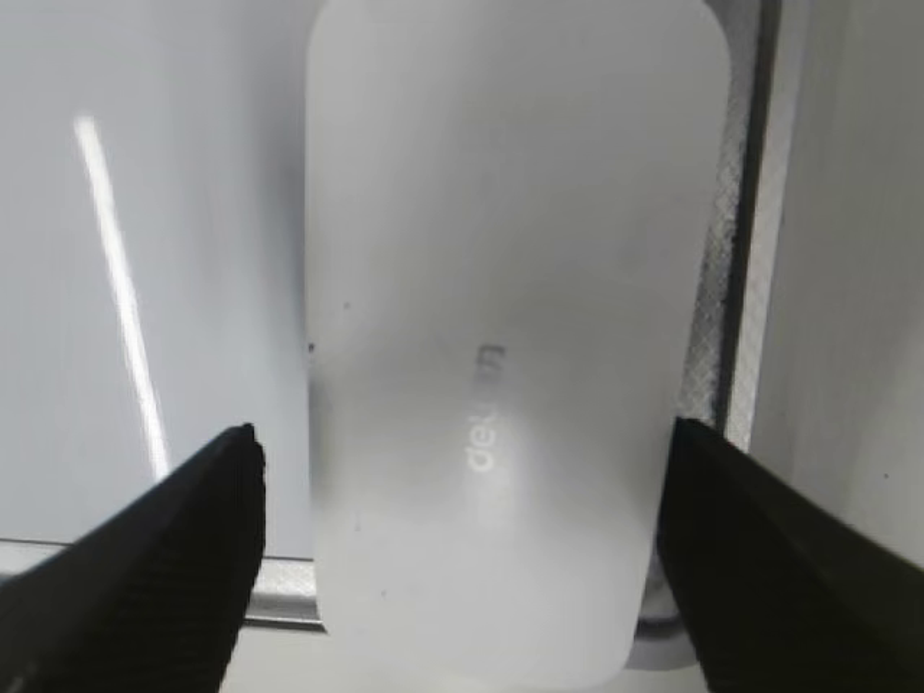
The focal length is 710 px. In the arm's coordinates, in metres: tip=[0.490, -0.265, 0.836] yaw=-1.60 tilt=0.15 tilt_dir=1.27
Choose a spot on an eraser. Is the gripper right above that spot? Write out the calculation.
Eraser: pixel (504, 332)
Where the gripper would land: (458, 468)
Gap right in the image ≈ 0.008 m
Gap up in the image ≈ 0.027 m
Image right, in the arm's axes = (cos(yaw), sin(yaw)) = (cos(-1.60), sin(-1.60)) = (-0.029, -1.000)
Image up, in the arm's axes = (-sin(yaw), cos(yaw)) = (1.000, -0.029)
Move = gap right * image right + gap up * image up = 0.008 * (-0.029, -1.000) + 0.027 * (1.000, -0.029) = (0.027, -0.009) m
New position = tip + move = (0.490, -0.265) + (0.027, -0.009) = (0.517, -0.274) m
Distance to move = sqrt(0.027^2 + (-0.009)^2) = 0.028 m
Lined up (within 0.02 m)? 0.028 >= 0.02, so no
